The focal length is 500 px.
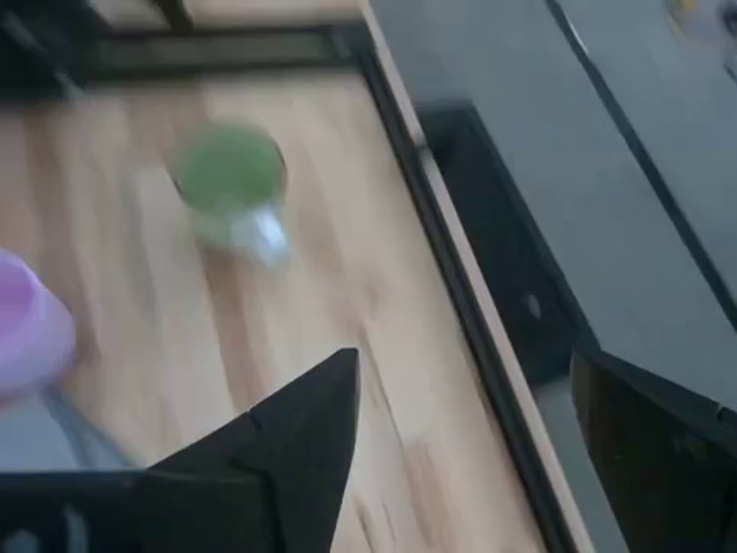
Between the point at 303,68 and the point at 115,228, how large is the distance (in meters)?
0.285

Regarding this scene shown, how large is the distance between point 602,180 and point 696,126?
0.673 metres

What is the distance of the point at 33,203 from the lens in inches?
19.02

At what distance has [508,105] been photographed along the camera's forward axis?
1871 mm

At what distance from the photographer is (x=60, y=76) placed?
20.64 inches

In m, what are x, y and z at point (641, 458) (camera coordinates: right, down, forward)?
(0.043, 0.029, 0.074)

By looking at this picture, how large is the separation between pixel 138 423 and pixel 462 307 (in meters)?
0.308

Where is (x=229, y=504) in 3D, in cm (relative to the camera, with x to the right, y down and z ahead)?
(-1.4, 2.3, 5.2)

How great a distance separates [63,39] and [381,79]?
331mm

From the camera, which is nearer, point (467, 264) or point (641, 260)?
point (467, 264)

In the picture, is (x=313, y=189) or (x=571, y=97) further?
(x=571, y=97)

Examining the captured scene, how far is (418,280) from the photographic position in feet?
1.699

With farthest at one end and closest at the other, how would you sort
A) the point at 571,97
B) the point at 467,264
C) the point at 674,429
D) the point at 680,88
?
the point at 680,88, the point at 571,97, the point at 467,264, the point at 674,429

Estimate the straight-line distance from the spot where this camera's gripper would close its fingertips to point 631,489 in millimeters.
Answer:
40

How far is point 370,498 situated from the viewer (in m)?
0.424

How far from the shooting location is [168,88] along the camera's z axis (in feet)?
1.849

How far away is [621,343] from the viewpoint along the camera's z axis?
1510 mm

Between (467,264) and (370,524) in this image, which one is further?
(467,264)

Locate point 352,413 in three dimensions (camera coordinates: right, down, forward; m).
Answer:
(-0.003, 0.028, 0.101)

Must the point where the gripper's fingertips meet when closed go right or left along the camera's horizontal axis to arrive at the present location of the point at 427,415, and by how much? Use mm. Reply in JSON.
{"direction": "right", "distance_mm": 34}

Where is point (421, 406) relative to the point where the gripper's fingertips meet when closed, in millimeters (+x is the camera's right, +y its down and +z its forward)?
(29, 103, 357)

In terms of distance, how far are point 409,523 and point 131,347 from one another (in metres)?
0.280

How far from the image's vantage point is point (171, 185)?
20.27 inches

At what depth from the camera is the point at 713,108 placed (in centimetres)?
211.8

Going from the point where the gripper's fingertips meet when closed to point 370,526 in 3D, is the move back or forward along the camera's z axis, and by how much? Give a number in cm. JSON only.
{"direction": "forward", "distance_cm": 30.8}

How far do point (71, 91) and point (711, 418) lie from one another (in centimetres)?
62.3

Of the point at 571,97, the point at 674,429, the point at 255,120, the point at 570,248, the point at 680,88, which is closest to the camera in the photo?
the point at 674,429
